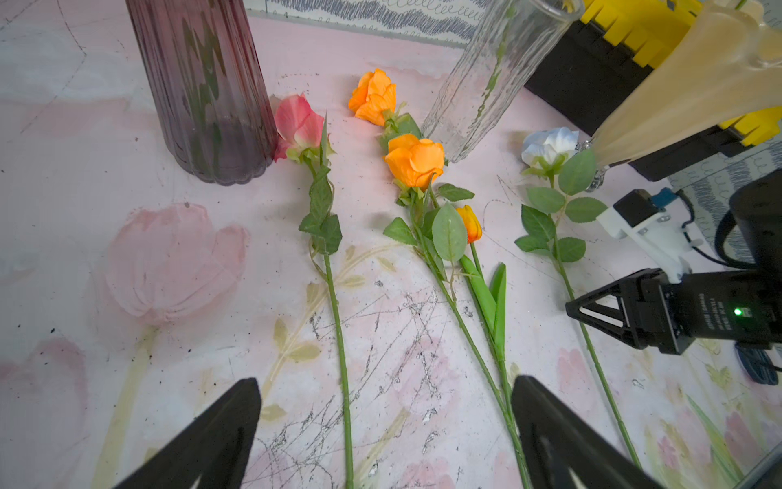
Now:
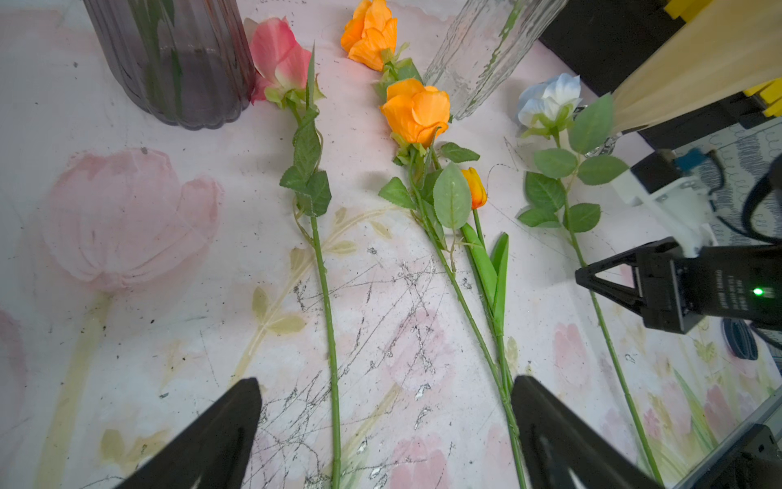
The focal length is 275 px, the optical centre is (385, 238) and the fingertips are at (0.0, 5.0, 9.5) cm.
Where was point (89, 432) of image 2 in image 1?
[135, 450]
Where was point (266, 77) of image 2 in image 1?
[286, 139]
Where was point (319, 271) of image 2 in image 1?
[332, 303]
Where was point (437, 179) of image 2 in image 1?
[435, 217]
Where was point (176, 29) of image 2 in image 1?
[219, 106]
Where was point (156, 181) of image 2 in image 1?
[196, 230]
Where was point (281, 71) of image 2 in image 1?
[299, 135]
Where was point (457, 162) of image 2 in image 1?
[454, 201]
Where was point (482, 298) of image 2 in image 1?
[483, 325]
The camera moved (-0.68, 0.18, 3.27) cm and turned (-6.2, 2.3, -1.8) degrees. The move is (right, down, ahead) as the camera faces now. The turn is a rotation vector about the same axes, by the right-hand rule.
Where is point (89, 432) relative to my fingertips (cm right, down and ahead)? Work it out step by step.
Match in image 1: (135, 450)
Lens distortion: small
Without the rotation = (135, 450) rotated by (6.2, -2.3, 1.8) degrees = (127, 405)
Disparity in x = 127 - 89 = 38 px
Pixels from centre = 127 - 385 = -258 px
Depth = (focal length * move right - pixels from centre * move ahead) / disparity = (275 * (-0.68) - (-258) * 3.27) / 38 = (-187 - (-843.66)) / 38 = 656.66 / 38 = 17.3 cm
Right of the camera ≈ -18.7 cm
Down from the camera ≈ 11.5 cm
From the fingertips = (right, down, depth) - fingertips = (-18.7, 11.5, 17.3) - (0.0, 5.0, 9.5) = (-18.7, 6.5, 7.8) cm
If I closed now, would that point be between the fingertips? no
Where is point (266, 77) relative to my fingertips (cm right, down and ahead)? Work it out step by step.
Match in image 1: (286, 139)
Lens distortion: small, but non-square pixels can throw off triangulation
Depth ≈ 24.5 cm
Right of the camera ≈ -10.7 cm
Down from the camera ≈ -13.4 cm
From the fingertips = (right, down, depth) - fingertips = (-10.7, -13.4, 24.5) - (0.0, 5.0, 9.5) = (-10.7, -18.4, 15.0) cm
If I closed now, would that point be between the fingertips? no
